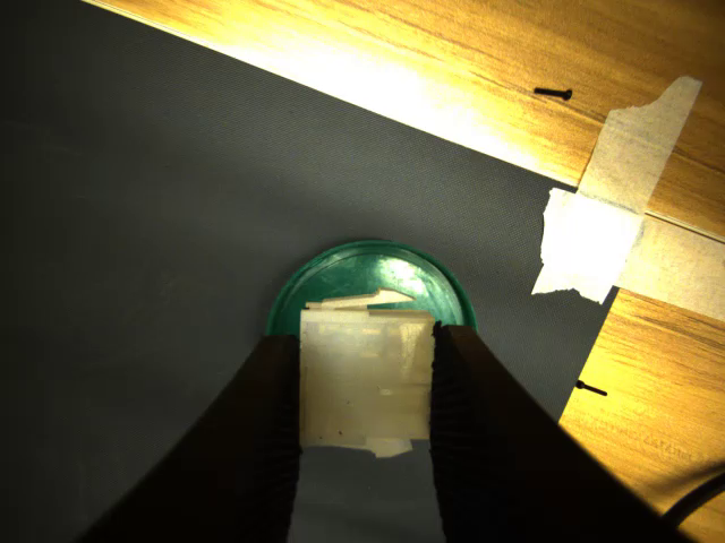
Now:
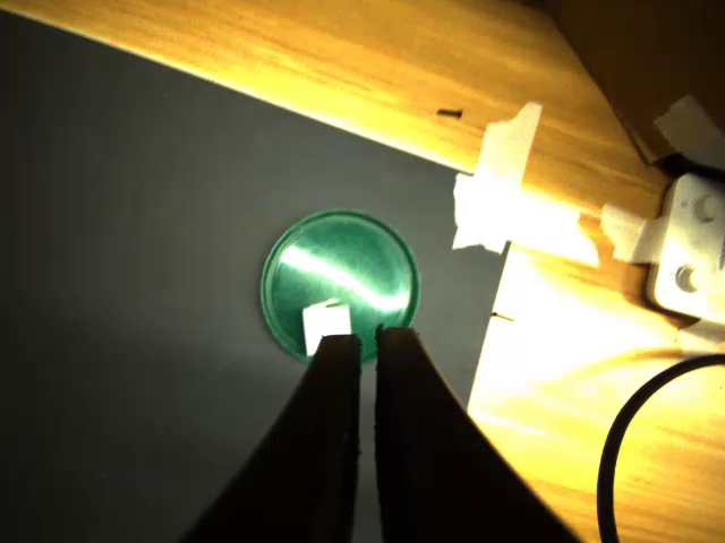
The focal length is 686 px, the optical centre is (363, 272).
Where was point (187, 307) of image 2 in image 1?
[224, 318]
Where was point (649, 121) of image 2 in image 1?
out of view
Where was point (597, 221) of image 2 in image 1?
out of view
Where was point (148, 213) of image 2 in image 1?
[174, 196]
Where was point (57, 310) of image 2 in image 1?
[64, 318]
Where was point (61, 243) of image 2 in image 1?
[65, 234]
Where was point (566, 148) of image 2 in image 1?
out of view
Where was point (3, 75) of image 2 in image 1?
out of view
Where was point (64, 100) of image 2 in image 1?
[58, 38]
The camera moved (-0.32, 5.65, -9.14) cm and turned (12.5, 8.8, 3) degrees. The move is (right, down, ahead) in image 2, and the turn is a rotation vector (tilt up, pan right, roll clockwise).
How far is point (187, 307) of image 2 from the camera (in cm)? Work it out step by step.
In image 1: (224, 318)
Lens distortion: small
Without the rotation = (224, 318) rotated by (-12.5, -8.8, -3) degrees = (108, 490)
Shift in y = 490 − 307 = 183 px
Pixels from centre = 490 − 272 = 218 px
Depth = (focal length × move down − pixels from centre × move ahead) ÷ shift = (686 × 5.65 − 218 × (-9.14)) ÷ 183 = (3875.9 − (-1992.52)) ÷ 183 = 5868.42 ÷ 183 = 32.1 cm
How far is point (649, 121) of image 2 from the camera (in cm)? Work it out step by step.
In image 1: out of view, so can't triangulate
Depth ≈ 33.6 cm
